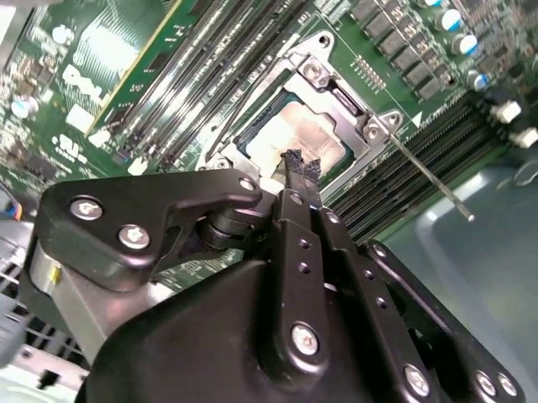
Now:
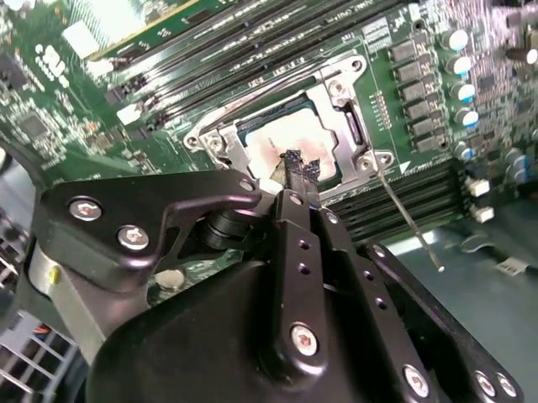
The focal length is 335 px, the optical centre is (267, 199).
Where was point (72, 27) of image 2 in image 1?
[71, 112]
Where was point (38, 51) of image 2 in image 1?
[55, 142]
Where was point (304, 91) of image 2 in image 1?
[283, 87]
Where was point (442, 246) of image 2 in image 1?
[495, 186]
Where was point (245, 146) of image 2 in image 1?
[249, 158]
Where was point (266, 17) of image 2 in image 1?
[220, 34]
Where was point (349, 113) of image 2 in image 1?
[335, 90]
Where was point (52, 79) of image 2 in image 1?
[73, 160]
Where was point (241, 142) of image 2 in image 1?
[244, 155]
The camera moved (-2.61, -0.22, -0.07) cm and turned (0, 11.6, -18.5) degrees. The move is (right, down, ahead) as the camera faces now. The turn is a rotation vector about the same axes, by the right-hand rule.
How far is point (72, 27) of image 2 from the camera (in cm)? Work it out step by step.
Match in image 1: (71, 112)
Lens distortion: small
Corrected for the turn = (71, 112) rotated by (0, -11.6, 18.5) degrees = (14, 21)
Disparity in x = 14 - 72 = -58 px
Pixels from centre = 14 - 267 = -253 px
Depth = (focal length * move right - pixels from centre * move ahead) / disparity = (335 * (-2.61) - (-253) * (-0.07)) / (-58) = (-874.35 - 17.71) / (-58) = -892.06 / (-58) = 15.4 cm
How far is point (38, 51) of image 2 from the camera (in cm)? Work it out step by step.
Match in image 1: (55, 142)
Lens distortion: small
Corrected for the turn = (55, 142) rotated by (0, -11.6, 18.5) degrees = (-18, 46)
Disparity in x = -18 - 38 = -56 px
Pixels from centre = -18 - 267 = -285 px
Depth = (focal length * move right - pixels from centre * move ahead) / disparity = (335 * (-2.61) - (-285) * (-0.07)) / (-56) = (-874.35 - 19.95) / (-56) = -894.3 / (-56) = 16.0 cm
